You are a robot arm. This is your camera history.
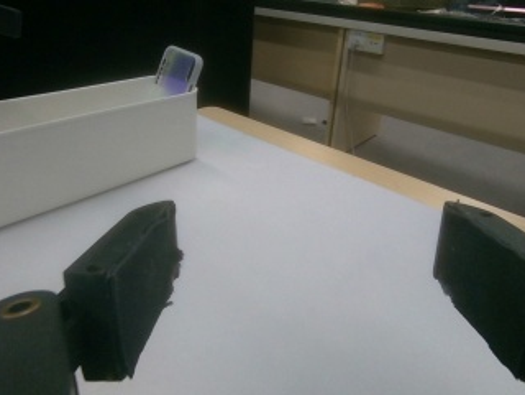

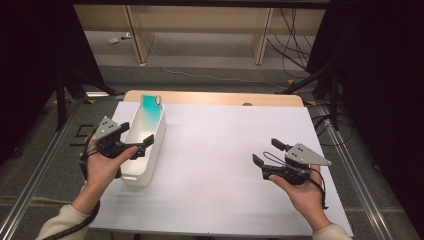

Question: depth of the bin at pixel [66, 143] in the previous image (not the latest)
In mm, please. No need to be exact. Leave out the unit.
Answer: 357

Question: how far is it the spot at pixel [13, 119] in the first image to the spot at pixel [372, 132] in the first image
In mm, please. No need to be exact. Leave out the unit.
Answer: 2222

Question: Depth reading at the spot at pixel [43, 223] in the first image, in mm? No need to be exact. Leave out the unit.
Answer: 363

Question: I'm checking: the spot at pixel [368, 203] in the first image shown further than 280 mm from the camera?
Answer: yes

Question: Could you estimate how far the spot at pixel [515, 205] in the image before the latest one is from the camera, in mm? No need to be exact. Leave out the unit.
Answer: 1719

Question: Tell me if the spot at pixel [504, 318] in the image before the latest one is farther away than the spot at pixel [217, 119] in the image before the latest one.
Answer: no

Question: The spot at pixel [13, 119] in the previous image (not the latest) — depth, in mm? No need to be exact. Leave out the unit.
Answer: 396

